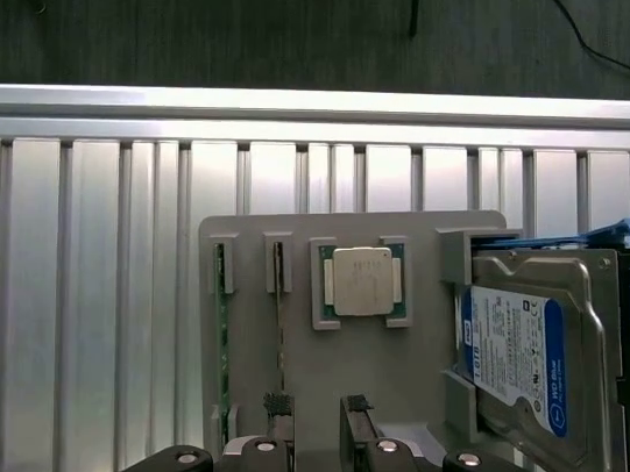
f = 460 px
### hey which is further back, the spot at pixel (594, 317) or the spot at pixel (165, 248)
spot at pixel (165, 248)

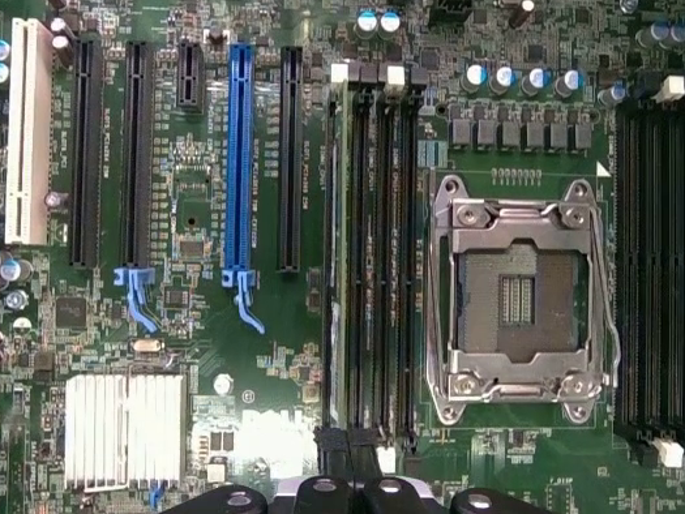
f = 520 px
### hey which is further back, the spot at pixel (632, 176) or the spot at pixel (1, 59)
spot at pixel (632, 176)

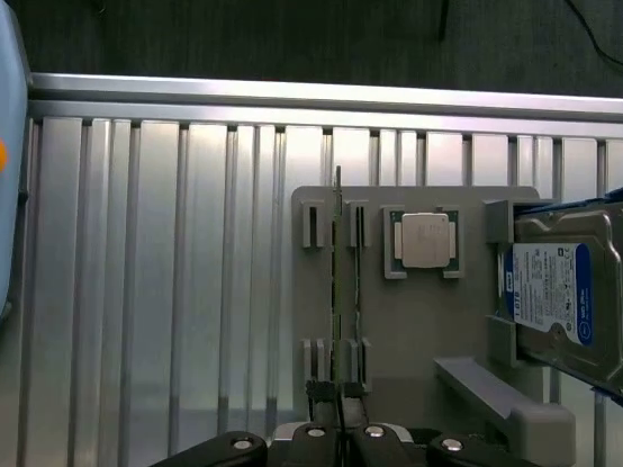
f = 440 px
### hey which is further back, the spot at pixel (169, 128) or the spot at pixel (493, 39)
spot at pixel (493, 39)

